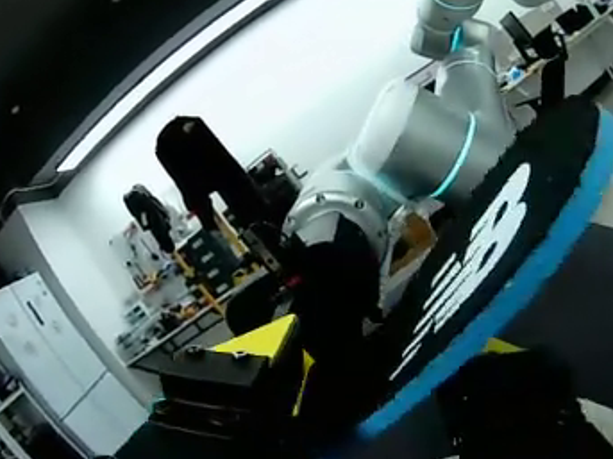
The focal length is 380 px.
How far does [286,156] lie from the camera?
124.22 inches

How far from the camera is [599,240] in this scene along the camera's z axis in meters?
0.48

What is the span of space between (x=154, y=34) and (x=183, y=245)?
5.708ft

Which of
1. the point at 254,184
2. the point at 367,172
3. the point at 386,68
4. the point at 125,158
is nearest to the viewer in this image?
the point at 367,172

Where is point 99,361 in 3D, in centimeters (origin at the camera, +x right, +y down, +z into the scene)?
(-192.3, 125.0, 294.0)

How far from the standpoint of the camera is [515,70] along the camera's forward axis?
251.4 cm

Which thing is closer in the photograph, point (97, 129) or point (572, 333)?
point (572, 333)

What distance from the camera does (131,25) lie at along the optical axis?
2651mm

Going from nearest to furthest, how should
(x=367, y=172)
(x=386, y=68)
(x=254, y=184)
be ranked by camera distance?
(x=367, y=172) → (x=254, y=184) → (x=386, y=68)

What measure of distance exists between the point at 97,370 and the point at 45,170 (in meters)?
1.88

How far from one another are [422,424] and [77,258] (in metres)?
3.83

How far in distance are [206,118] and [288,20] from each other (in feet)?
3.69

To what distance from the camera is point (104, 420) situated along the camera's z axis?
8.167 feet

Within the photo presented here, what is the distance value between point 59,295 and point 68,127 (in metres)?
1.50

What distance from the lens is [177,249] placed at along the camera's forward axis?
289.0cm

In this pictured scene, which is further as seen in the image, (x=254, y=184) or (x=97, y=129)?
(x=97, y=129)

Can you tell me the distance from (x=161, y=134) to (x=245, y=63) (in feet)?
4.35

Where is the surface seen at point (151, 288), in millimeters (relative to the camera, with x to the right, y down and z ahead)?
(-1535, 608, 3474)

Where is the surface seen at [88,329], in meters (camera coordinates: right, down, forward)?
(-2.017, 0.967, 2.972)

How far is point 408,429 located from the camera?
1.559 ft

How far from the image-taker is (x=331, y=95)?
303.6 cm

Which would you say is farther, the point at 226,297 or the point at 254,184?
the point at 226,297

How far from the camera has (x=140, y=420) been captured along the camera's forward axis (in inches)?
112.63
